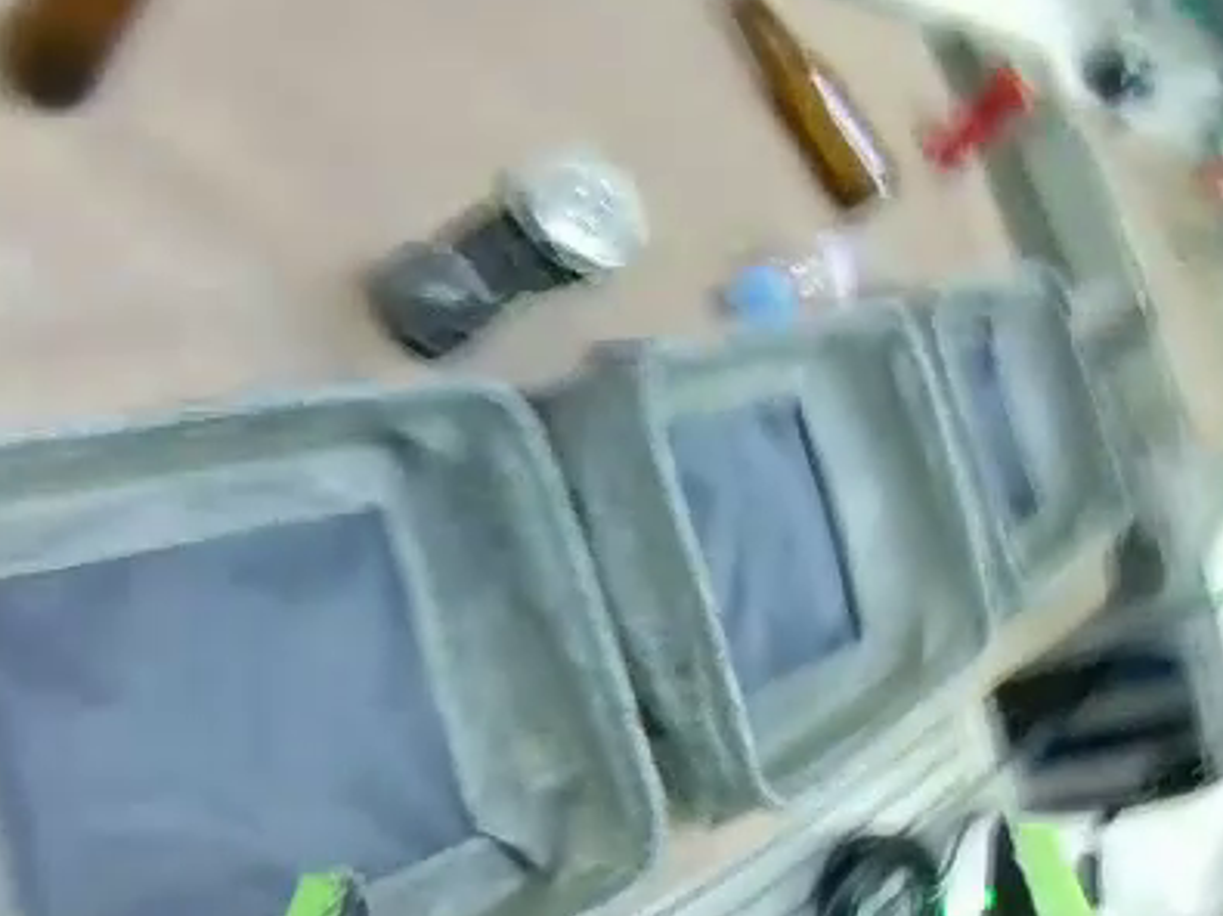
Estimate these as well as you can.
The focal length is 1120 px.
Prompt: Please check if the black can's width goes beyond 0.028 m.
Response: Yes.

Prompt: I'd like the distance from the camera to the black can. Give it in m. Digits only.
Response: 0.458

